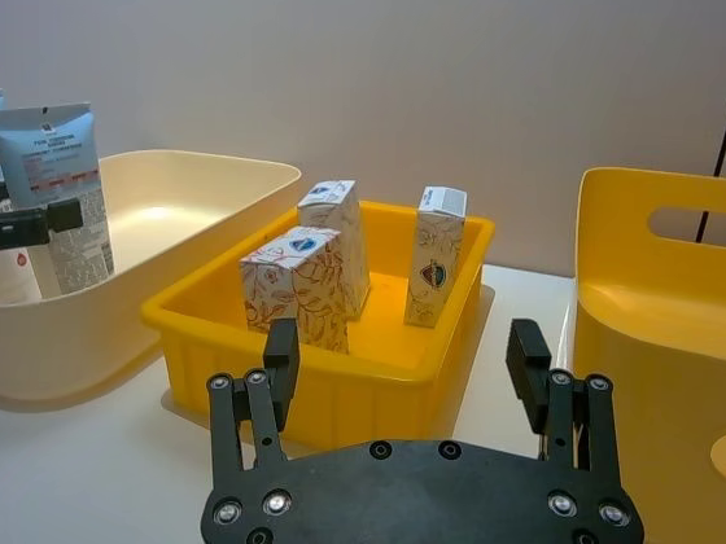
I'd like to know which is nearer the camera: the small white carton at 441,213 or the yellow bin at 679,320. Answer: the small white carton
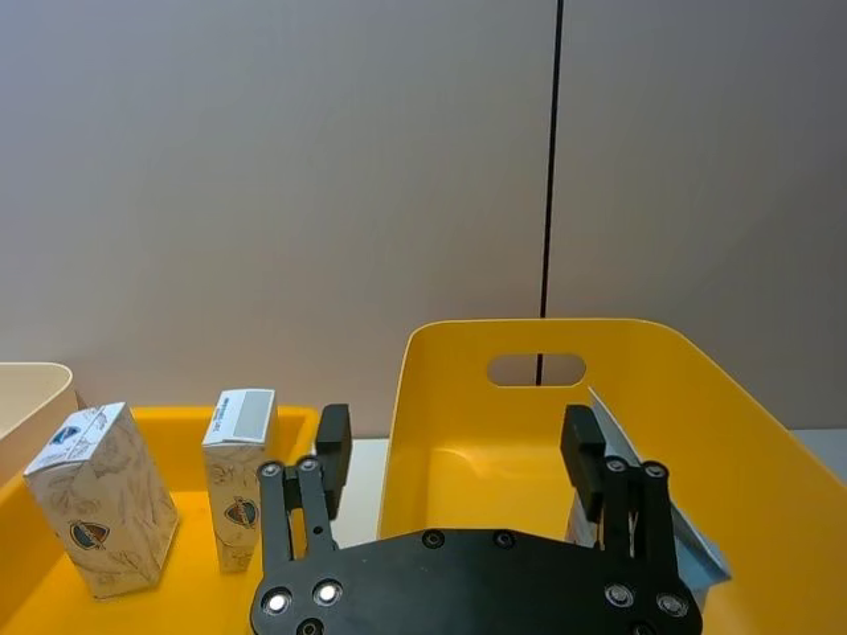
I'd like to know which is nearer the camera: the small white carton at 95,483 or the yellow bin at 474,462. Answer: the small white carton
